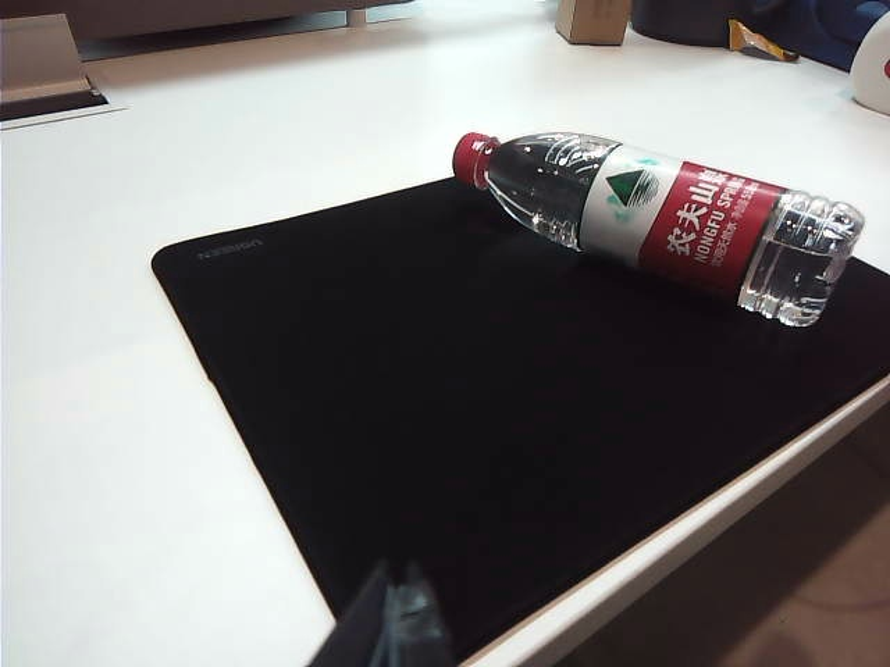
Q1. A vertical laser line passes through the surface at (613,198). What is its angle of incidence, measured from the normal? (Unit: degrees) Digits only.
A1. 56

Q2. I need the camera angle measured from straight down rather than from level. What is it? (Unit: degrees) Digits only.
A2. 51

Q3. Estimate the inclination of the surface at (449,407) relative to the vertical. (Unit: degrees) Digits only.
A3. 89

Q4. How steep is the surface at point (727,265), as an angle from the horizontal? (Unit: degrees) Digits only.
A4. 79

